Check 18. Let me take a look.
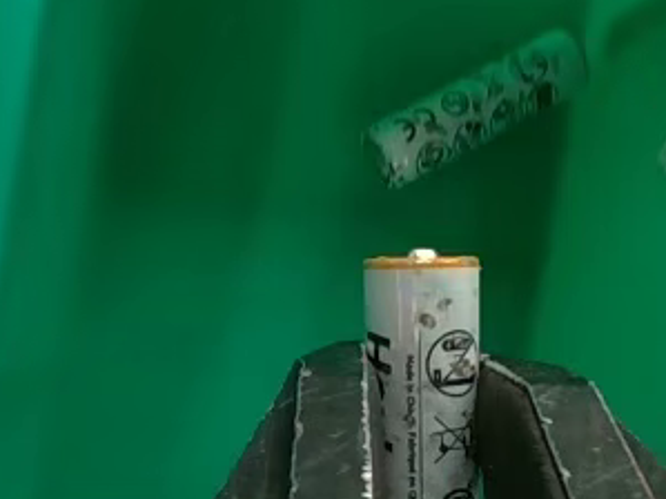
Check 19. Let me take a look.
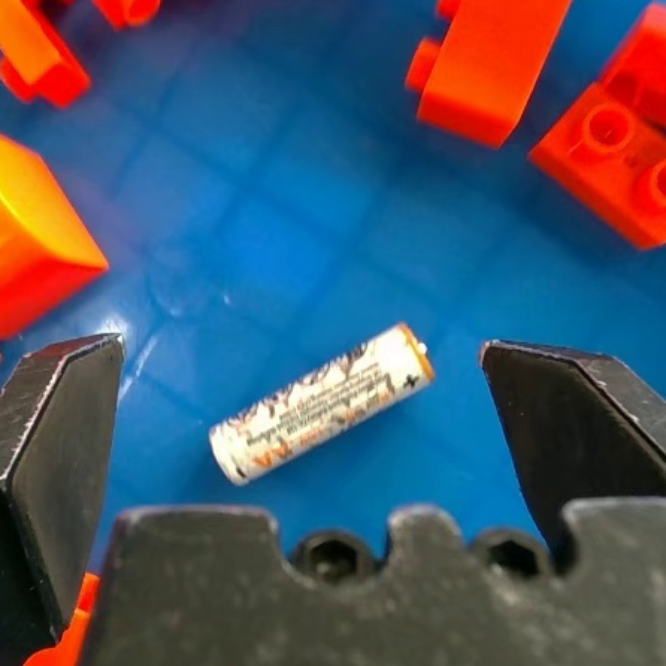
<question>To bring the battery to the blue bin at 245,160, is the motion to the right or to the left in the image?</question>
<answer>Left</answer>
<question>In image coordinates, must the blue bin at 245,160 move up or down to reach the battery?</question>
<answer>Down</answer>
